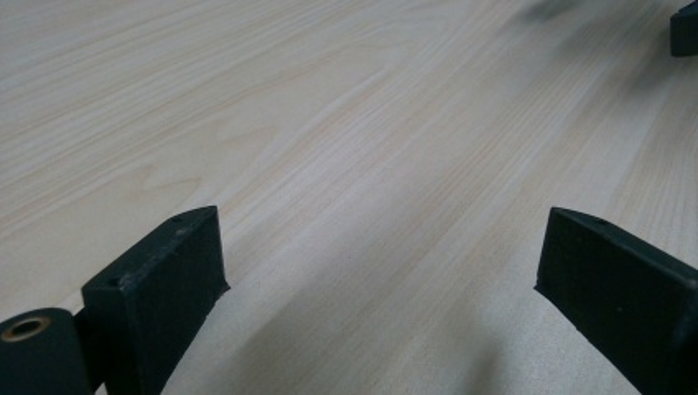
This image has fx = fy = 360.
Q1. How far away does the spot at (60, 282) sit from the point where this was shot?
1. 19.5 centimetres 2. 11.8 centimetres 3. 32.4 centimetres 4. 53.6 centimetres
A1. 2. 11.8 centimetres

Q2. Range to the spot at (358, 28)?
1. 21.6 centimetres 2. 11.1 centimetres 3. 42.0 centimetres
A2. 1. 21.6 centimetres

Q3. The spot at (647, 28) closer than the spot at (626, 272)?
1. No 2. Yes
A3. 1. No

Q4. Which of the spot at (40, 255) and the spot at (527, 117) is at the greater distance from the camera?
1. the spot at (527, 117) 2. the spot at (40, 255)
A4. 1. the spot at (527, 117)

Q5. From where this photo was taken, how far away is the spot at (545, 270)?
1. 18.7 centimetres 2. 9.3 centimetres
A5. 2. 9.3 centimetres

